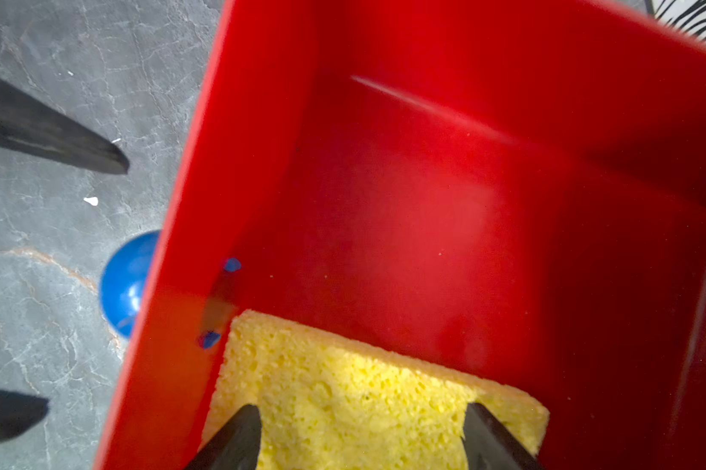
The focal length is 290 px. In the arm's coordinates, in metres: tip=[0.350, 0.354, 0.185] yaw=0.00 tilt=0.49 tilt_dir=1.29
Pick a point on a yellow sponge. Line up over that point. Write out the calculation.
Yellow sponge: pixel (364, 410)
Where the gripper would land: (361, 404)
Offset right in the image ≈ 0.001 m
Offset up in the image ≈ -0.003 m
Image right, in the arm's axes = (cos(yaw), sin(yaw)) = (cos(0.00), sin(0.00)) = (1.000, 0.000)
Image up, in the arm's axes = (-sin(yaw), cos(yaw)) = (0.000, 1.000)
Move = offset right × image right + offset up × image up = 0.001 × (1.000, 0.000) + (-0.003) × (0.000, 1.000) = (0.001, -0.003) m
New position = tip + move = (0.350, 0.354) + (0.001, -0.003) = (0.351, 0.351) m
Distance to move = √(0.001² + (-0.003)²) = 0.003 m
Lined up before the move (within 0.02 m)? 0.003 < 0.02, so yes
